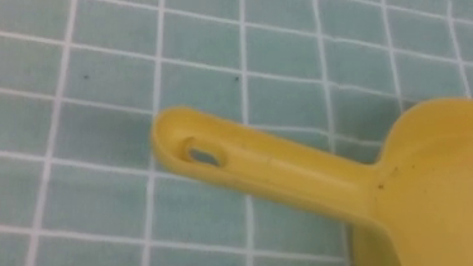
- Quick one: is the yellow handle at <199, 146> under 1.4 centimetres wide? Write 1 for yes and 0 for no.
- 0
